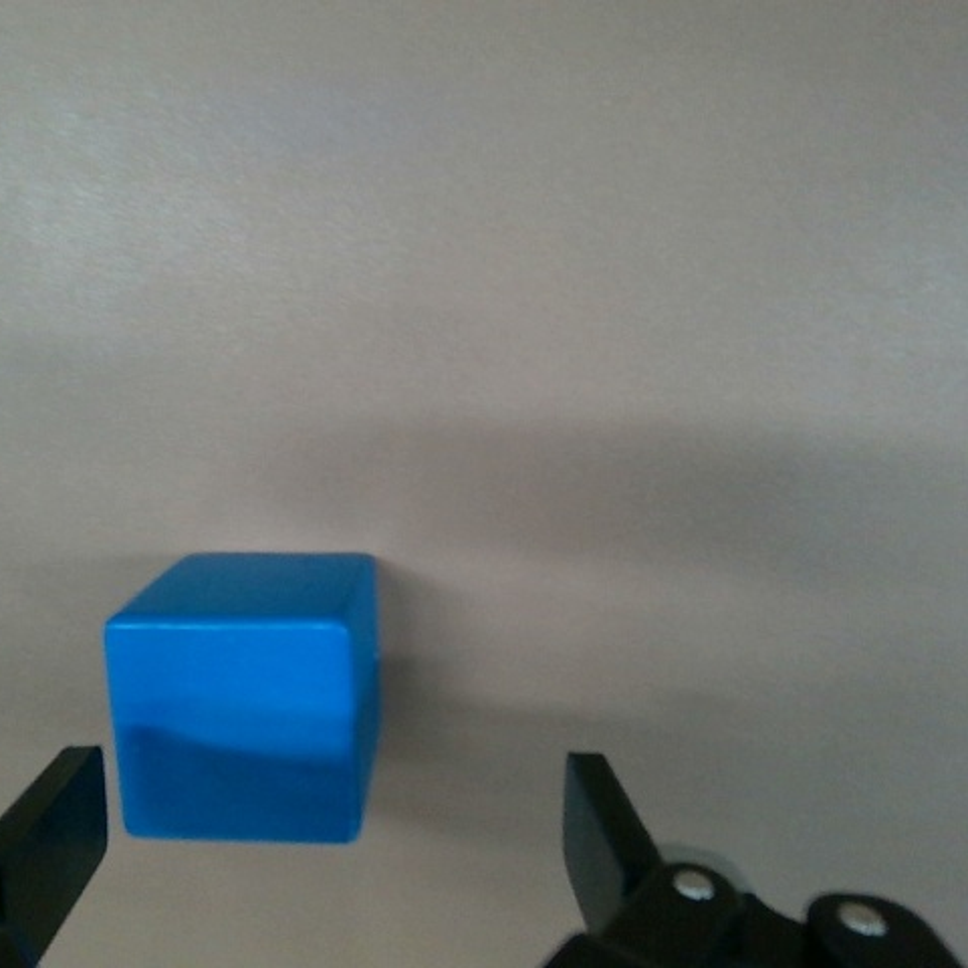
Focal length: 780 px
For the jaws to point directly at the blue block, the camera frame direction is up.
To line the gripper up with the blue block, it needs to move 0.7 inches to the left.
